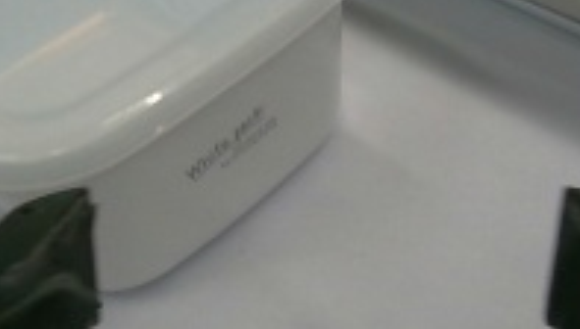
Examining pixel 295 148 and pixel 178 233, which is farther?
pixel 295 148

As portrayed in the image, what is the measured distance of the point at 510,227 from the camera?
179mm

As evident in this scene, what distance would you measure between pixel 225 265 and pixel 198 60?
6.6 cm

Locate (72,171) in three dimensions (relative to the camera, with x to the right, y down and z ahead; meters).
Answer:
(-0.043, 0.001, 0.125)

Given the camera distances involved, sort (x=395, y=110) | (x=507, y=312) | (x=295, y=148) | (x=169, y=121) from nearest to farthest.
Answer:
(x=169, y=121) → (x=507, y=312) → (x=295, y=148) → (x=395, y=110)

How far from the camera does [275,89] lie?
16.7 centimetres

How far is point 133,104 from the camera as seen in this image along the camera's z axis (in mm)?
129

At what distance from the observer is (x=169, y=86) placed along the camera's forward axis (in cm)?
13.2

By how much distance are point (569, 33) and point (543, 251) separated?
91 mm

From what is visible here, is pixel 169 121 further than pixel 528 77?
No

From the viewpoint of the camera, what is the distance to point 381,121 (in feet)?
0.68

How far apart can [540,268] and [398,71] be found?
0.08 m

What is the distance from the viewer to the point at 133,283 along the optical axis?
0.17 metres

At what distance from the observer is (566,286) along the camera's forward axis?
92 mm

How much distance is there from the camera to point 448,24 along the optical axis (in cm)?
23.5

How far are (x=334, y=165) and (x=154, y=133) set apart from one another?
0.08 meters

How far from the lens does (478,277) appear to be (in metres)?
0.17

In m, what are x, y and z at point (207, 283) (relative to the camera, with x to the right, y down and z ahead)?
(-0.023, 0.033, 0.175)

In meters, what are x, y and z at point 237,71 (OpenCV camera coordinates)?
(-0.012, -0.020, 0.141)

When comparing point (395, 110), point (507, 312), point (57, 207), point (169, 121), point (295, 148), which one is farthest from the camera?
point (395, 110)

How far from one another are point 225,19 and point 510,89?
109 mm

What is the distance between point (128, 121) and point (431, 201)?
0.10 meters

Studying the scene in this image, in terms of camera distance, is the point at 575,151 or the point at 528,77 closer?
the point at 575,151
